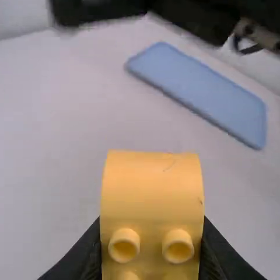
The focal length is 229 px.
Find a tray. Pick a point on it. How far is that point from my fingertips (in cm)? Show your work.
Where the fingertips would meet: at (150, 225), depth: about 9.5 cm
Tray: at (196, 88), depth: about 62.1 cm
Ahead = object depth - fingertip depth = 62.1 - 9.5 = 52.6 cm
Right of the fingertips: about 13.0 cm
Down from the fingertips: about -18.1 cm
Total distance = sqrt(ahead^2 + right^2 + down^2) = sqrt(52.6^2 + 13.0^2 + (-18.1)^2) = 57.1 cm
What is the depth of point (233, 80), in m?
0.76
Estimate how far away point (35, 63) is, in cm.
44.3
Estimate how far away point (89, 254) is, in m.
0.06
